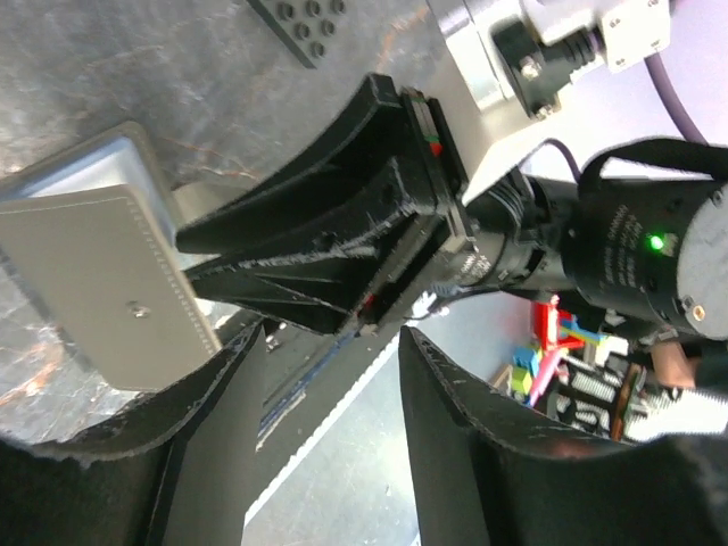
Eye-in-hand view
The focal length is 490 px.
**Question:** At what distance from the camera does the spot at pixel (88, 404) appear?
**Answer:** about 24.2 centimetres

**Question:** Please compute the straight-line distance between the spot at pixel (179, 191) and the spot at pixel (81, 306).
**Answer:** about 8.3 centimetres

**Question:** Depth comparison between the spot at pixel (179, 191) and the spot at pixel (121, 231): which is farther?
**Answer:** the spot at pixel (179, 191)

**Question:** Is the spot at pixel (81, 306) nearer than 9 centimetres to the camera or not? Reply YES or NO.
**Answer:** NO

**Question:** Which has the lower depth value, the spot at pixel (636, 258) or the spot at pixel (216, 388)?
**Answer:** the spot at pixel (216, 388)

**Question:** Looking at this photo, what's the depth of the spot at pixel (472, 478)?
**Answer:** about 7.0 centimetres

